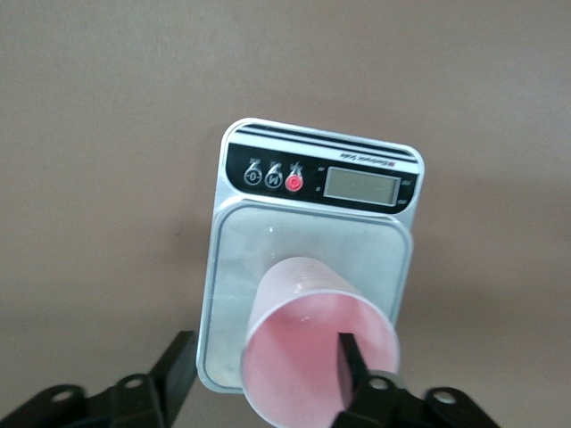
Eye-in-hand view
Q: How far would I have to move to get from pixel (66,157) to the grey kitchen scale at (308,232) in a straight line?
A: 0.177m
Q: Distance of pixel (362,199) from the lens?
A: 0.253m
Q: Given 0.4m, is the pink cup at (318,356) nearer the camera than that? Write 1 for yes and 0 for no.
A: 1
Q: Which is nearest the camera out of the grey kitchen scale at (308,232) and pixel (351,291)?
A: Pixel (351,291)
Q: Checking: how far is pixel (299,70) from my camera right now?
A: 0.247m
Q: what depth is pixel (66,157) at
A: 0.240m
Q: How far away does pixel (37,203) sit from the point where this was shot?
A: 0.244m
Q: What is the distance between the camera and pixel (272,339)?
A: 0.225m
